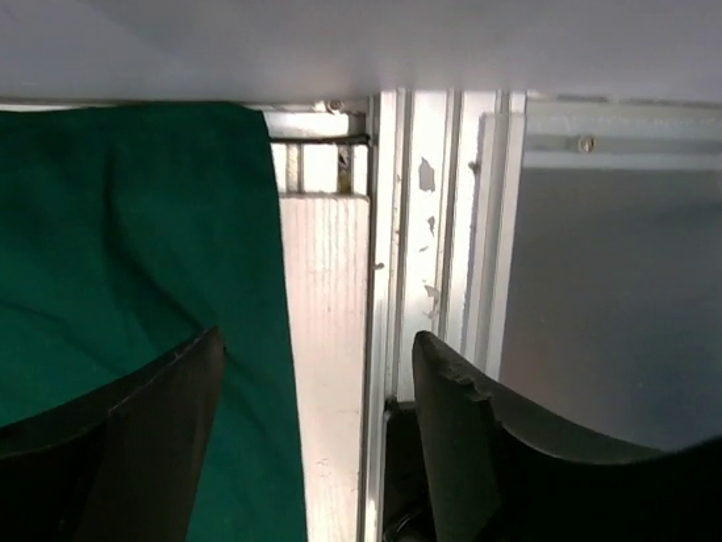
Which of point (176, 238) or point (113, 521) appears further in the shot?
point (176, 238)

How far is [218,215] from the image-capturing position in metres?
0.298

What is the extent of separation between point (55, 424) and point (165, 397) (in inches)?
1.07

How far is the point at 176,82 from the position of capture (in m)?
0.239

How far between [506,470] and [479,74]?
224mm

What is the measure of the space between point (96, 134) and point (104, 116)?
0.011 metres

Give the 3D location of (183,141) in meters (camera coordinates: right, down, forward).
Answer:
(-0.101, -0.073, 0.289)

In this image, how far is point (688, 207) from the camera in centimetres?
36.6

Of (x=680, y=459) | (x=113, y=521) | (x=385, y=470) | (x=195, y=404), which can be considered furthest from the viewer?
(x=385, y=470)

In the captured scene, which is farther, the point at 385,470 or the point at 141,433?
the point at 385,470

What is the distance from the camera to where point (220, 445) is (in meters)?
0.307

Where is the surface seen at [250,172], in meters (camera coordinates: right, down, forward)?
(-0.064, -0.057, 0.299)

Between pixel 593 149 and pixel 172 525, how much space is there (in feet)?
1.075

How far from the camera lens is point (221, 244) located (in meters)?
0.298

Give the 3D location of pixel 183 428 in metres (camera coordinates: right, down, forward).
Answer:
(-0.041, 0.036, 0.115)

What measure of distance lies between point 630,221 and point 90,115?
34.5cm

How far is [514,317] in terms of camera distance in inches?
13.85

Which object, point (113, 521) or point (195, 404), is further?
point (195, 404)

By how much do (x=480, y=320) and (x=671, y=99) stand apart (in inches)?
7.25

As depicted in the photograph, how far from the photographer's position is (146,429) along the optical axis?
9.4cm

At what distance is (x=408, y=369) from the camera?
0.335 m

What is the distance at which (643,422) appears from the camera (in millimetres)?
397

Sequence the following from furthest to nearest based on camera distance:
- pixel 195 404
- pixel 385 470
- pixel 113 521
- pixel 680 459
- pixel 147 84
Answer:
pixel 385 470 → pixel 147 84 → pixel 195 404 → pixel 113 521 → pixel 680 459
